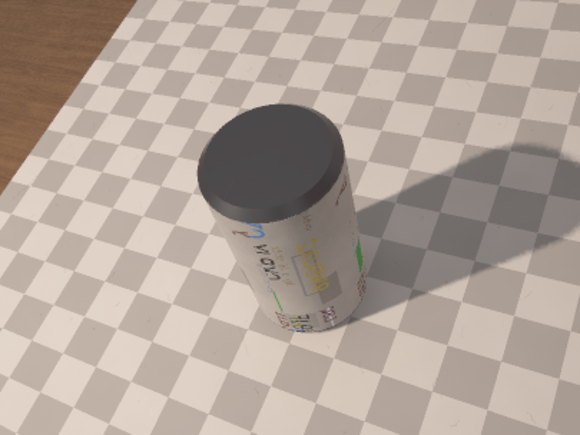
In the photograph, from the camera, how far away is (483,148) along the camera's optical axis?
40.2 cm

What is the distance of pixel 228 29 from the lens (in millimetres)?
518

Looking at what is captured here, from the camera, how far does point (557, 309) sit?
33.6 centimetres

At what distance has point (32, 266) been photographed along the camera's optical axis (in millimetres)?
418

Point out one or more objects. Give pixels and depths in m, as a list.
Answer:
- can (287, 213): 0.255 m

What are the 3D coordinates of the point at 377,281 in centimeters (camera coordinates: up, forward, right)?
(-3.7, 36.4, 5.0)

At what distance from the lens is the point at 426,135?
0.416 meters

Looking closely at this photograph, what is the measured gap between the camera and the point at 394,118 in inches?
16.92

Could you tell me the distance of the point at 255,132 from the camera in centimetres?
28.0

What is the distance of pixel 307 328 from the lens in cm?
34.4

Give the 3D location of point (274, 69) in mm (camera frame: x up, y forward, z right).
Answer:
(113, 480, -13)

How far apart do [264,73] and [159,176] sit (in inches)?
4.53
